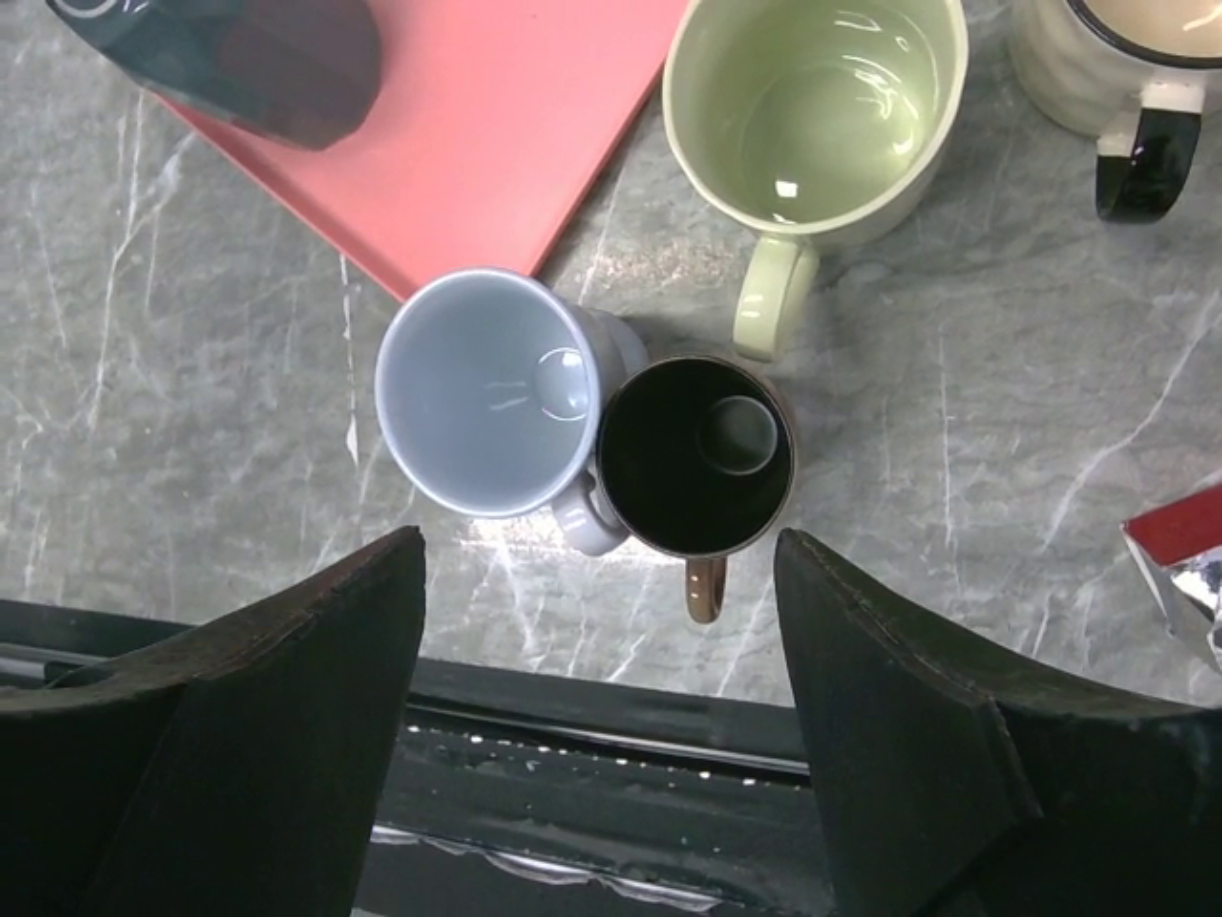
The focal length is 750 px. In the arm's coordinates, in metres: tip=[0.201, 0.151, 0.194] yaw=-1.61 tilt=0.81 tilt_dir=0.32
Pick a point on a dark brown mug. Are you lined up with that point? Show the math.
Dark brown mug: pixel (697, 440)
Where the gripper would land if lowered vertically: (764, 449)
Gap right in the image ≈ -0.028 m
Gap up in the image ≈ 0.003 m
Image right, in the arm's axes = (cos(yaw), sin(yaw)) = (cos(-1.61), sin(-1.61)) = (-0.039, -0.999)
Image up, in the arm's axes = (-sin(yaw), cos(yaw)) = (0.999, -0.039)
Move = gap right × image right + gap up × image up = -0.028 × (-0.039, -0.999) + 0.003 × (0.999, -0.039) = (0.004, 0.028) m
Target = tip + move = (0.201, 0.151) + (0.004, 0.028) = (0.205, 0.179) m
Length of the move = √(0.004² + 0.028²) = 0.028 m
Lined up (within 0.02 m)? 0.028 ≥ 0.02, so no
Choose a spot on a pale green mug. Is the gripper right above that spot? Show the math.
Pale green mug: pixel (812, 109)
Where the gripper would land if lowered vertically: (764, 449)
Gap right in the image ≈ 0.016 m
Gap up in the image ≈ 0.135 m
Image right, in the arm's axes = (cos(yaw), sin(yaw)) = (cos(-1.61), sin(-1.61)) = (-0.039, -0.999)
Image up, in the arm's axes = (-sin(yaw), cos(yaw)) = (0.999, -0.039)
Move = gap right × image right + gap up × image up = 0.016 × (-0.039, -0.999) + 0.135 × (0.999, -0.039) = (0.134, -0.021) m
Target = tip + move = (0.201, 0.151) + (0.134, -0.021) = (0.335, 0.130) m
Length of the move = √(0.134² + (-0.021)²) = 0.136 m
Lined up (within 0.02 m)? 0.136 ≥ 0.02, so no
